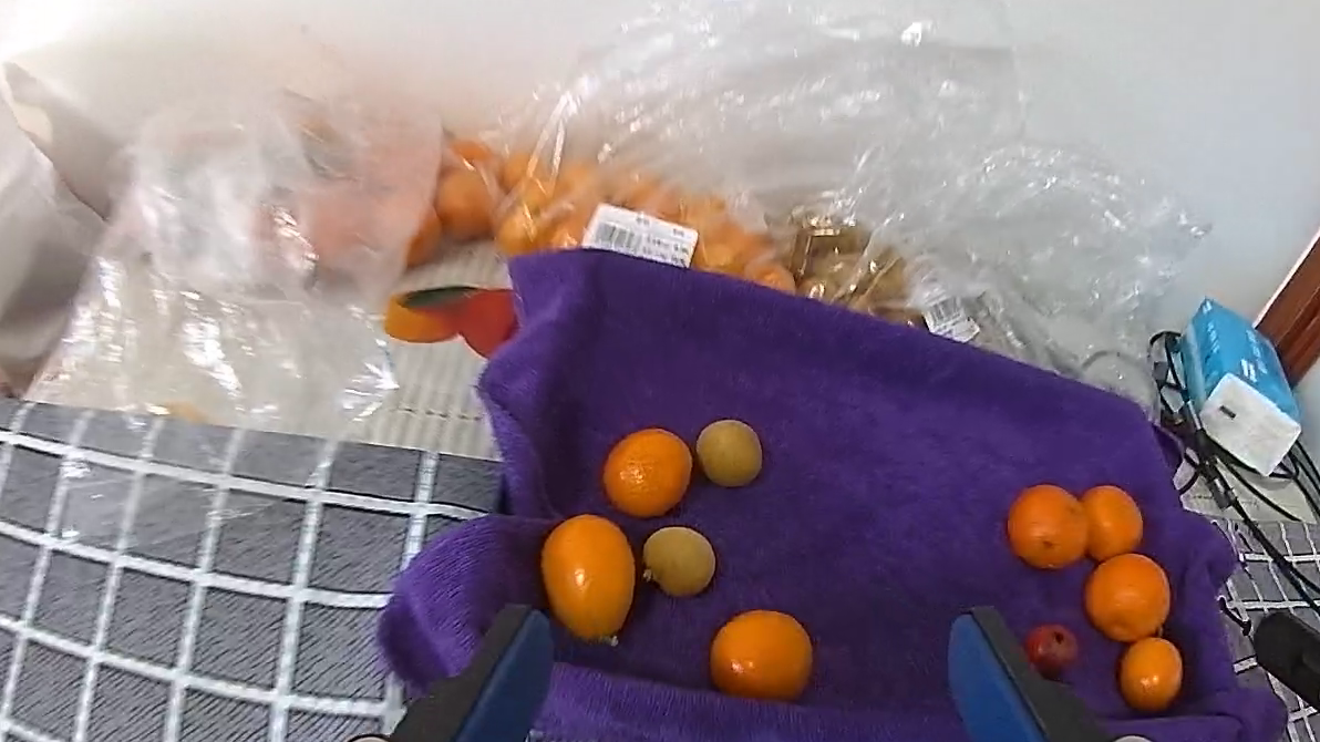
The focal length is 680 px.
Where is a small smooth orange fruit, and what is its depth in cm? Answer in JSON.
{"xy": [764, 647], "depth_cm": 21.1}
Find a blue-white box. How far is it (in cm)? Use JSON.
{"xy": [1238, 387], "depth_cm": 41.0}
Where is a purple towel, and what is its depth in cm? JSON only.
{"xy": [900, 442], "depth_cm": 32.7}
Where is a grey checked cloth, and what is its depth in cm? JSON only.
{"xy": [266, 562], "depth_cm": 19.6}
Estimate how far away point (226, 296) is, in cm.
22.2
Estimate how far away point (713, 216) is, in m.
0.34
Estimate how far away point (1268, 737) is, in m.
0.24
